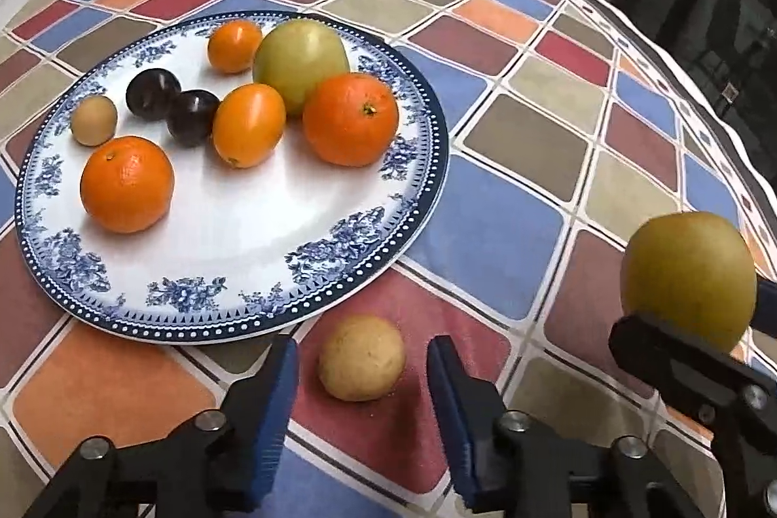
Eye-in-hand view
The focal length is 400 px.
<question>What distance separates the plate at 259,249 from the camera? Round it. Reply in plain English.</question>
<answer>The estimated depth of the plate at 259,249 from the camera is 15 cm.</answer>
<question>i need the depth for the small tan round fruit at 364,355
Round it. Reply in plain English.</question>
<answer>Relative to the camera, the small tan round fruit at 364,355 sits at a depth of 11 cm.</answer>
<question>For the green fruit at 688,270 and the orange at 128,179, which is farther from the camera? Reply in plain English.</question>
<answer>For the green fruit at 688,270 versus the orange at 128,179, the deeper object is the orange.</answer>
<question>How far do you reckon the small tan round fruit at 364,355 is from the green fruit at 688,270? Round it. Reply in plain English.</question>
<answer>The small tan round fruit at 364,355 and the green fruit at 688,270 sit about 10 cm from each other.</answer>
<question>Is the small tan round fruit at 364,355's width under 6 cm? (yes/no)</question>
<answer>yes</answer>
